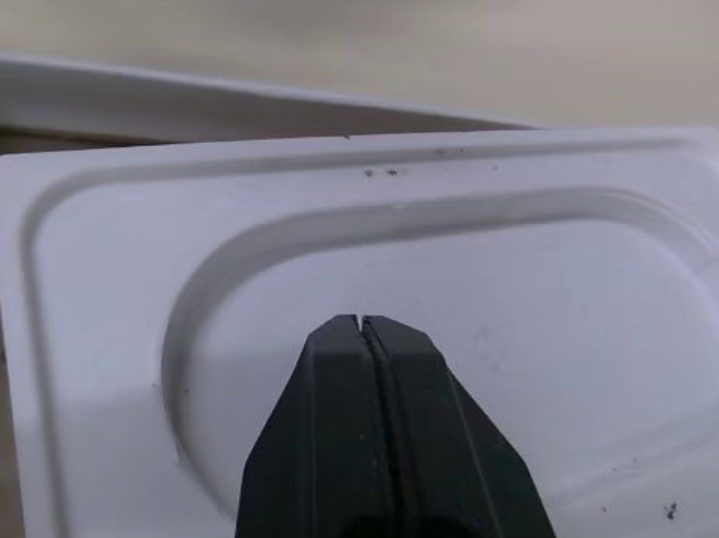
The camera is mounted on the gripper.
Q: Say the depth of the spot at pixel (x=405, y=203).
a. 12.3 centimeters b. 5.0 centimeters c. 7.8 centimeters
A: a. 12.3 centimeters
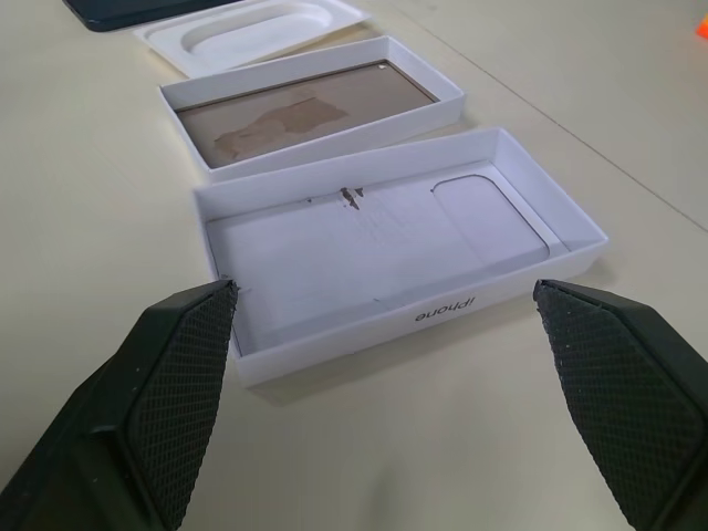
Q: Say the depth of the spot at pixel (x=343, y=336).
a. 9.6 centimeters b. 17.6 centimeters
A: b. 17.6 centimeters
